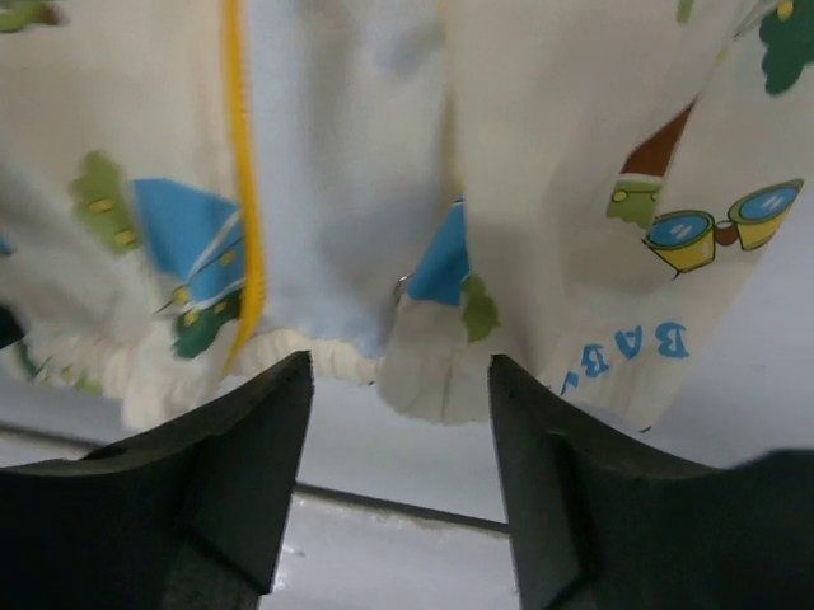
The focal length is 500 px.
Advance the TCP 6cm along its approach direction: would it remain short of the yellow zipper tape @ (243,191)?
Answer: no
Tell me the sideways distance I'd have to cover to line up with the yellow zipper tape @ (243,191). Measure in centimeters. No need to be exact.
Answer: left: 5
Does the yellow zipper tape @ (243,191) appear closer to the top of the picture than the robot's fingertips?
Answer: yes
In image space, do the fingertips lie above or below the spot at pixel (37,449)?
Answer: above
